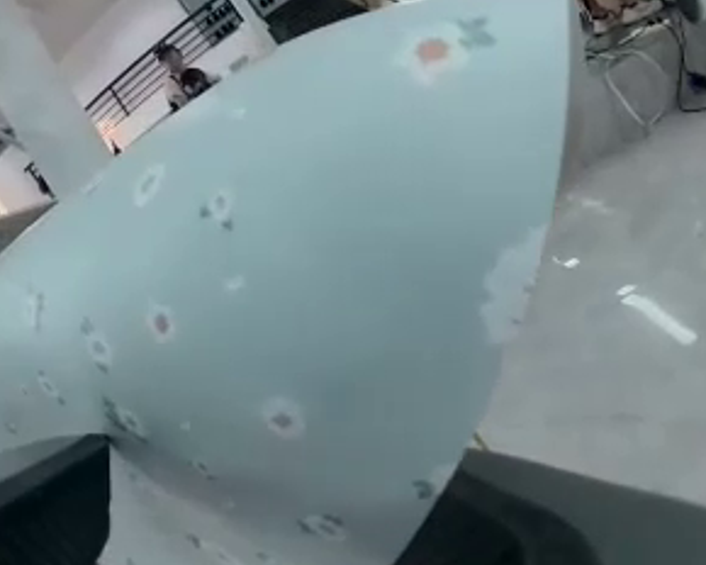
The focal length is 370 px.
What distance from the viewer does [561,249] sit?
1.11 meters

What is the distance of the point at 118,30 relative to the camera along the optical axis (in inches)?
219.33

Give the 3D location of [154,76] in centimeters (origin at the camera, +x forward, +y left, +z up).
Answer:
(614.1, 384.3, 429.1)

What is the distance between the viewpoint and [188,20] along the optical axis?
19.767 ft

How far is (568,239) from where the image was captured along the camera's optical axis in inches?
44.61

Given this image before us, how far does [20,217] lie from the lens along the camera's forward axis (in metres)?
1.02

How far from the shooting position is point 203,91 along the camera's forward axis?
198.0 cm

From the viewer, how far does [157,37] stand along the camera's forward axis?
5.98m

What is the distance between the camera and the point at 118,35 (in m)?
5.60

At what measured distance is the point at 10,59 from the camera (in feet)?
3.05
